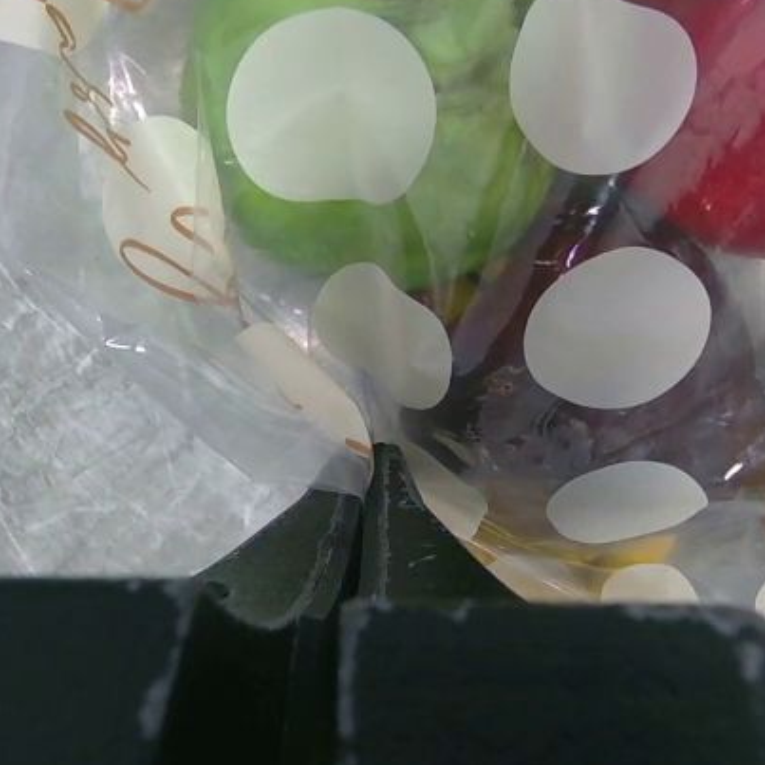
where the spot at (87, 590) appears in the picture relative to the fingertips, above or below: below
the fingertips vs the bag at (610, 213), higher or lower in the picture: lower
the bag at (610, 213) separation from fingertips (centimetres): 6.5
